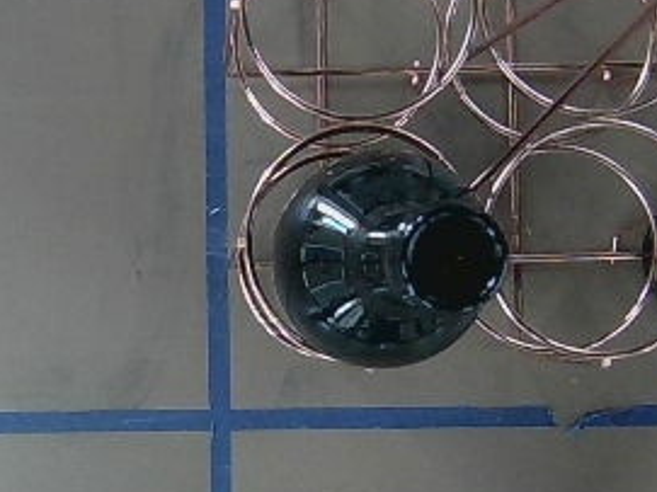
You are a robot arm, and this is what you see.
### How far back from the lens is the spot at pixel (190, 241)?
51.9 centimeters

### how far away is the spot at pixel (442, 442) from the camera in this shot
52.3 centimeters

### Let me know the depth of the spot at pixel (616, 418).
53.2 centimeters

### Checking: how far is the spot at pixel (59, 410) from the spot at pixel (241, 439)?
8.6 centimeters

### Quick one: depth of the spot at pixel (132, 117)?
52.0 centimeters

